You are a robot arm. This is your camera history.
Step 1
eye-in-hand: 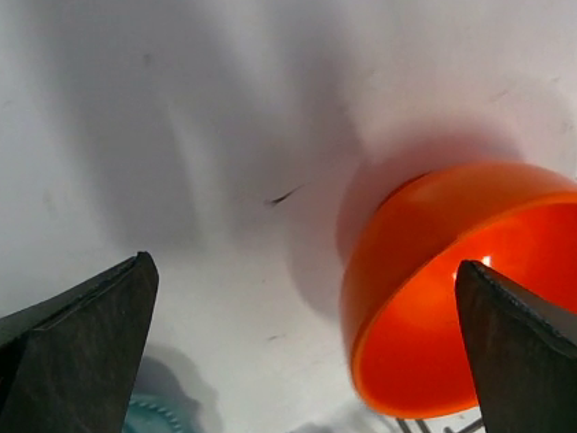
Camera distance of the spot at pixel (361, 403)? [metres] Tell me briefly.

Roughly 0.307 m.

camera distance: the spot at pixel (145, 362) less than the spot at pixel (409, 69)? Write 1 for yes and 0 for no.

0

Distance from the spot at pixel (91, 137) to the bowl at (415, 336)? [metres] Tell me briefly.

Roughly 0.147 m in a straight line.

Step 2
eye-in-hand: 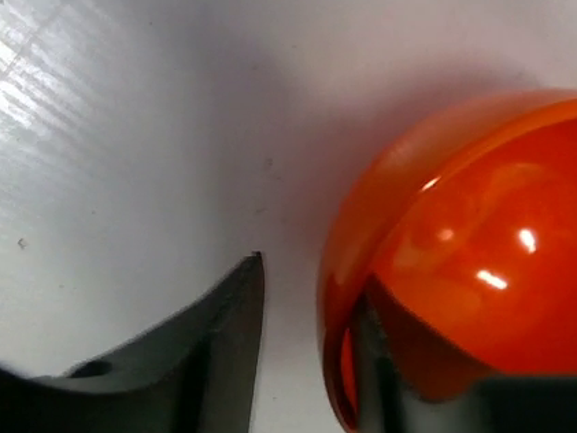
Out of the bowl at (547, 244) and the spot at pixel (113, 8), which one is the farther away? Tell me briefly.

Farther: the bowl at (547, 244)

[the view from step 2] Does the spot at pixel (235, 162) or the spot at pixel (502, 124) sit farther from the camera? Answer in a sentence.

The more distant is the spot at pixel (235, 162).

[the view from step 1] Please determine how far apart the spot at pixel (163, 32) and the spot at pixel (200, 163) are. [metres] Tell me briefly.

Roughly 0.045 m in a straight line.

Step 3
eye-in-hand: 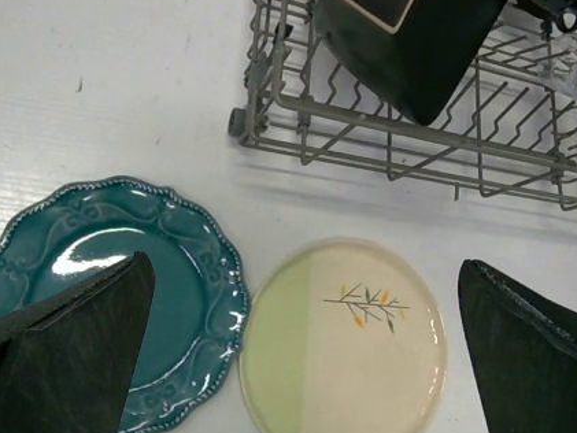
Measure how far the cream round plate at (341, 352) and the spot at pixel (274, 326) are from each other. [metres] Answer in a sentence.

That's roughly 0.070 m.

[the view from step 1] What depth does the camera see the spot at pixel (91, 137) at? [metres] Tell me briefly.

Estimated at 0.163 m.

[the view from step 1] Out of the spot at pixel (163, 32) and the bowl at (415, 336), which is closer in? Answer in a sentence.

The nearer one is the spot at pixel (163, 32).

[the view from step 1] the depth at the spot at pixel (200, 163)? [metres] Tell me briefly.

About 0.179 m.

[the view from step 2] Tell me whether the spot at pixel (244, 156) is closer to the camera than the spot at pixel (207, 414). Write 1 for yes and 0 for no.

0

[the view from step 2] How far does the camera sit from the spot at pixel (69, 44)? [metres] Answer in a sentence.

The camera is 0.129 m from the spot at pixel (69, 44).

